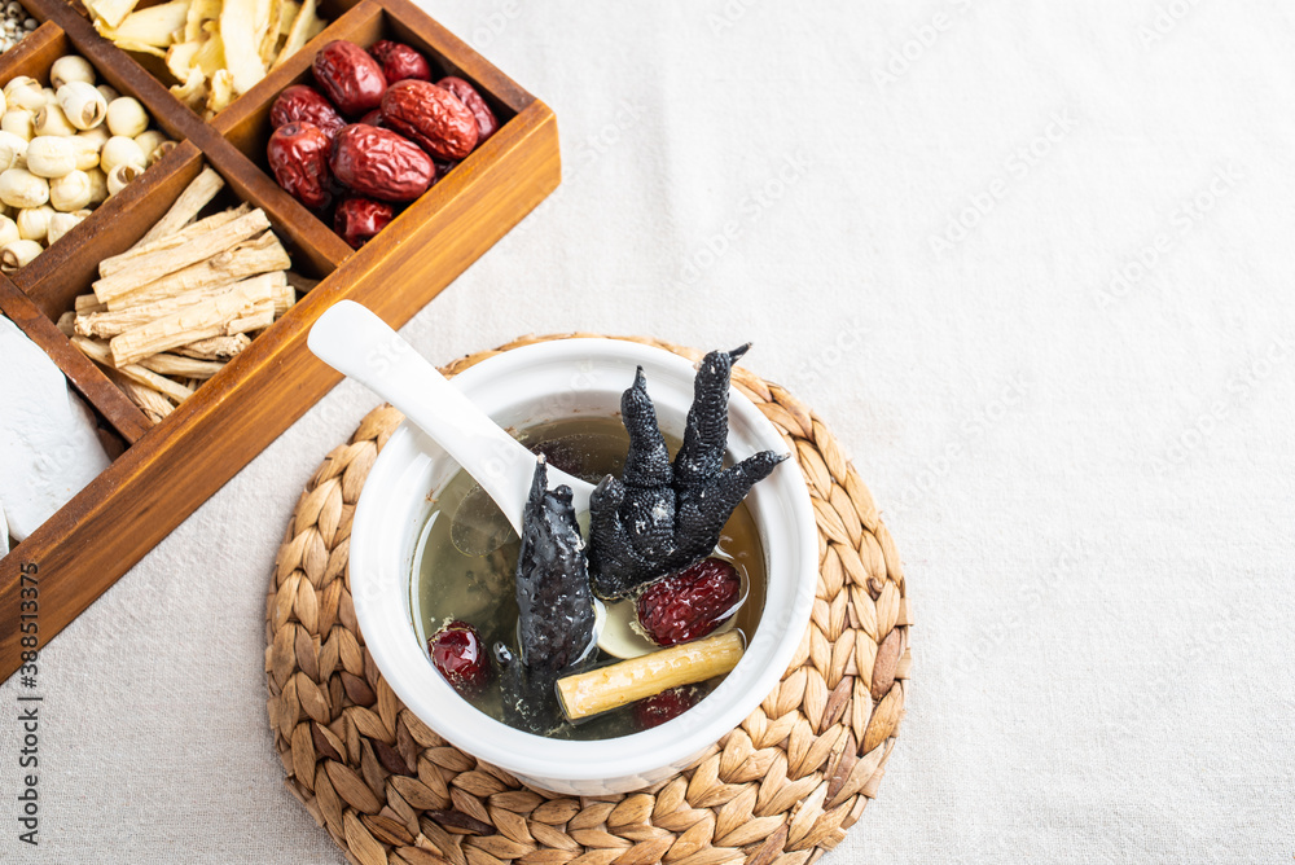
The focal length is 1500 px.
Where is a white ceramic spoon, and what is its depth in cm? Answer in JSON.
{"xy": [453, 430], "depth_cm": 42.6}
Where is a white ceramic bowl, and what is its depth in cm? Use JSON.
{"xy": [529, 405], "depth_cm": 44.8}
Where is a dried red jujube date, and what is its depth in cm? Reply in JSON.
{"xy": [689, 602], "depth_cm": 44.6}
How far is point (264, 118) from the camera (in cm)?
59.2
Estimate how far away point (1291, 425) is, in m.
0.603
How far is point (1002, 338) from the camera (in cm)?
61.3
